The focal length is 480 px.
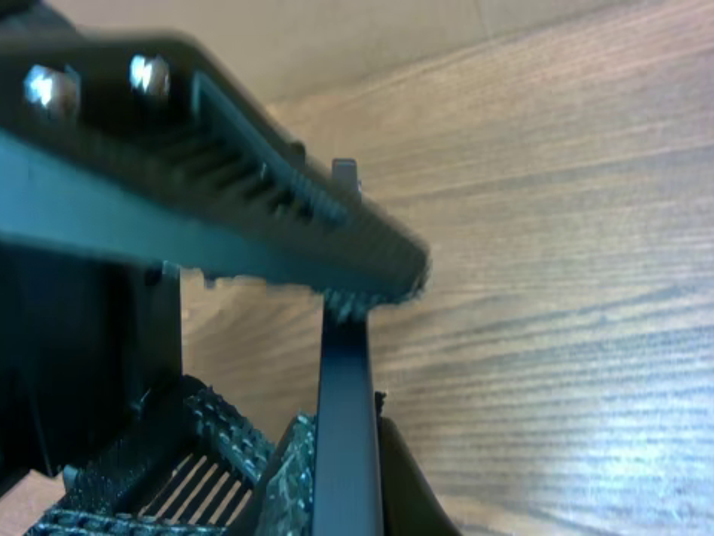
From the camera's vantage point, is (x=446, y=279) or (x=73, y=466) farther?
(x=446, y=279)

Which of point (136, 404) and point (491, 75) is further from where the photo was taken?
point (491, 75)

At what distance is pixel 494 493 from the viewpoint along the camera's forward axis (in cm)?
25.3

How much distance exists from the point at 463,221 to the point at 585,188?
0.082 meters

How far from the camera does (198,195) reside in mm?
68

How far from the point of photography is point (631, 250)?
0.928 feet

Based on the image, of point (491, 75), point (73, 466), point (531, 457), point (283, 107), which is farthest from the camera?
point (283, 107)

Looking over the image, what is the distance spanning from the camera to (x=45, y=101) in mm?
70

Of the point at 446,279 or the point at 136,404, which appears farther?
the point at 446,279

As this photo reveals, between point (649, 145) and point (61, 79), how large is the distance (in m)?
0.338

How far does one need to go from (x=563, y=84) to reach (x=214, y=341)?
344mm

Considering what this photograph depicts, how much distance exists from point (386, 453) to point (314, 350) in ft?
0.916

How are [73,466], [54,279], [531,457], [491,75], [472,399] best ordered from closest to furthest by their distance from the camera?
[54,279] → [73,466] → [531,457] → [472,399] → [491,75]

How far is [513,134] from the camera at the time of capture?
0.367 m

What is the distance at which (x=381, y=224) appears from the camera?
7.9 centimetres

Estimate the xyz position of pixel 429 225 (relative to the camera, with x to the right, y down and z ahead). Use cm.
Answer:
(5.4, -3.2, 36.0)

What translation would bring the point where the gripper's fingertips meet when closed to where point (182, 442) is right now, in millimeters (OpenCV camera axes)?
(-51, 17, 47)

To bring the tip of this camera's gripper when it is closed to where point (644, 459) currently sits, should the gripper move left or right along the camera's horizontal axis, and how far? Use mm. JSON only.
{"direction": "right", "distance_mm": 139}

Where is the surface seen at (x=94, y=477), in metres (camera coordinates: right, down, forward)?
(-0.070, 0.056, 0.128)

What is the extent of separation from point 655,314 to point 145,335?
254mm

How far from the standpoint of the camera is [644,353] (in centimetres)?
25.3

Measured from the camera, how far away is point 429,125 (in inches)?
16.29

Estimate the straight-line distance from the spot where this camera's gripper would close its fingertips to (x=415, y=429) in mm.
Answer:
207

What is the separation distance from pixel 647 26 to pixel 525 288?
23.4 centimetres

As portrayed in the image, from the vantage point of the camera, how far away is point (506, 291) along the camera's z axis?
1.004 ft

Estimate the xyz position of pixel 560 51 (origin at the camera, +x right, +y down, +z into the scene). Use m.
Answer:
(0.164, -0.175, 0.387)

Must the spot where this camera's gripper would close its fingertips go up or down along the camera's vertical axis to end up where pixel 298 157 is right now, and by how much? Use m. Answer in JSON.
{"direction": "up", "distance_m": 0.055}
